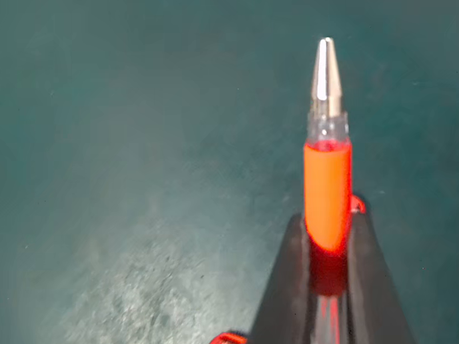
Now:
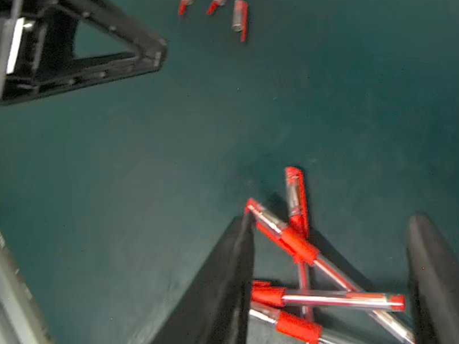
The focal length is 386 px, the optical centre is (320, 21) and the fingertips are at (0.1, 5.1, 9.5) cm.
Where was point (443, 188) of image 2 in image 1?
out of view
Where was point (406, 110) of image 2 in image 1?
out of view
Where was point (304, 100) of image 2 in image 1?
[373, 104]
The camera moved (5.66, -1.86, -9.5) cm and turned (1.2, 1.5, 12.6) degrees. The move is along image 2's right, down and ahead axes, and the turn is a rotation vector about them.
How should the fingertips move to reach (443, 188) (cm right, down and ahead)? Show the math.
Match in image 1: out of view, so can't triangulate
Depth by eye ≈ 29.1 cm
Right of the camera ≈ 9.2 cm
Down from the camera ≈ 11.8 cm
From the fingertips = (right, down, depth) − fingertips = (9.2, 11.8, 29.1) − (0.1, 5.1, 9.5) = (9.1, 6.7, 19.6) cm
Between the fingers? no
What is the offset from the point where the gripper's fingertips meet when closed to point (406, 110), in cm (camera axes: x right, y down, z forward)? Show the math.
Match in image 1: out of view, so can't triangulate
Depth by eye ≈ 33.0 cm
Right of the camera ≈ 7.3 cm
Down from the camera ≈ 7.1 cm
From the fingertips = (right, down, depth) − fingertips = (7.3, 7.1, 33.0) − (0.1, 5.1, 9.5) = (7.2, 2.0, 23.5) cm
Between the fingers? no
